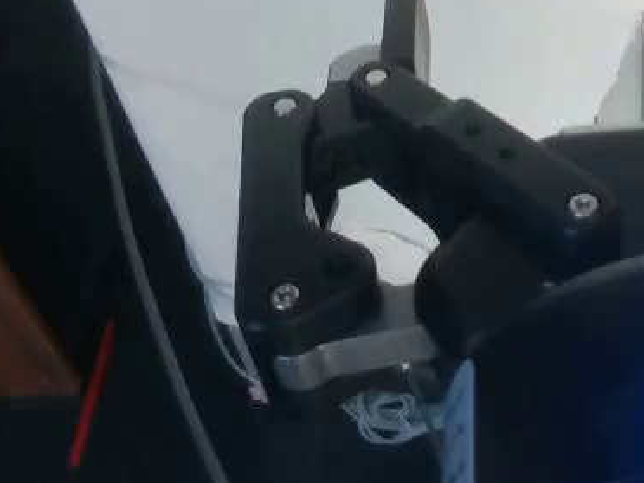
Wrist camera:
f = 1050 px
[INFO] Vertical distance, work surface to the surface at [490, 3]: 0.0 inches
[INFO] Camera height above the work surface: 20.8 inches
